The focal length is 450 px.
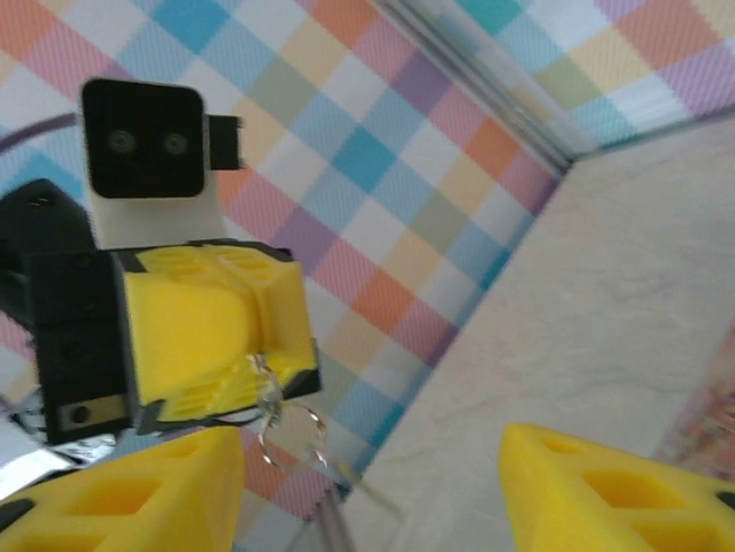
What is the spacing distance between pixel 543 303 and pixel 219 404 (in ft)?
1.830

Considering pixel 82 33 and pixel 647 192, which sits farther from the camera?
pixel 82 33

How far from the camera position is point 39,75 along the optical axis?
660mm

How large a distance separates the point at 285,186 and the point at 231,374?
2.178 feet

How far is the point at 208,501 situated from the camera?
3.01 inches

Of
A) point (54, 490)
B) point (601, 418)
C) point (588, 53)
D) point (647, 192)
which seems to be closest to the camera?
point (54, 490)

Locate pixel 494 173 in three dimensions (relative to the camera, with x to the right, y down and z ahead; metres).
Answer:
(0.247, -0.195, 0.841)

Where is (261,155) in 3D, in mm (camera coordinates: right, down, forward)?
(-165, -199, 738)

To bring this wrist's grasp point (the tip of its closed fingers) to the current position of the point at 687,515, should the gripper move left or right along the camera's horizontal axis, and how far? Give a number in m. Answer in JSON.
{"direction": "right", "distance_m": 0.041}

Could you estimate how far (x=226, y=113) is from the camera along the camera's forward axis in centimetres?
72.3

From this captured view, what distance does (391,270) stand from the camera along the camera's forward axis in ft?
2.619

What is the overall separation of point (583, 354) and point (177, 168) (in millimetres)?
465

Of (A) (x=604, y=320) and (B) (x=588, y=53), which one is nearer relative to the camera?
(A) (x=604, y=320)

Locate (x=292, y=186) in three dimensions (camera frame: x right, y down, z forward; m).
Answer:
(-0.116, -0.151, 0.752)

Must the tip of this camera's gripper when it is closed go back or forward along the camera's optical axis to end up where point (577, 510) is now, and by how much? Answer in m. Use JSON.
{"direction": "back", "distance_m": 0.032}

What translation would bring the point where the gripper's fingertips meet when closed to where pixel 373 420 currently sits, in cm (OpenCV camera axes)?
(1.9, 21.8, 70.9)

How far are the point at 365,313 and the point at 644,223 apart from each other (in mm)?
437

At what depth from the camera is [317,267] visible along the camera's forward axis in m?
0.766

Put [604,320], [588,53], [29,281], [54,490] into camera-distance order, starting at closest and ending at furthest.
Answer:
1. [54,490]
2. [29,281]
3. [604,320]
4. [588,53]

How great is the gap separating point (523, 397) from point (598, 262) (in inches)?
7.81

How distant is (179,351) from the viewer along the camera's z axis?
11.1cm

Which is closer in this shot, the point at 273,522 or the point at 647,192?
the point at 647,192

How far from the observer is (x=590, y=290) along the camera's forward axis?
0.548 metres

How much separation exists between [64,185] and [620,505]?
2.589ft

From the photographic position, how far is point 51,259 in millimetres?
151

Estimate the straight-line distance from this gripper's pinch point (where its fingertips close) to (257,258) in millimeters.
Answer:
74

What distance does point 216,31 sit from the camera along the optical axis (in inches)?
28.16
